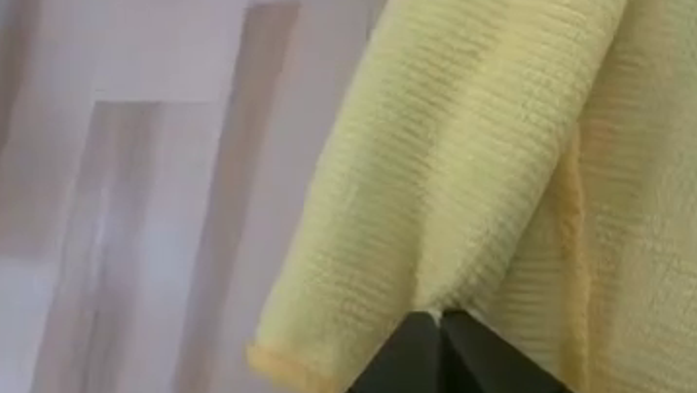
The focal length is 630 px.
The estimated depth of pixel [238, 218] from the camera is 15 cm.
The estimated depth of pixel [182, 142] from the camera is 16 cm.
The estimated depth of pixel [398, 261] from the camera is 11 cm.
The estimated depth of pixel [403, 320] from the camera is 10 cm.
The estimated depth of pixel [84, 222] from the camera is 17 cm.
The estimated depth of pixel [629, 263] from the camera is 11 cm.
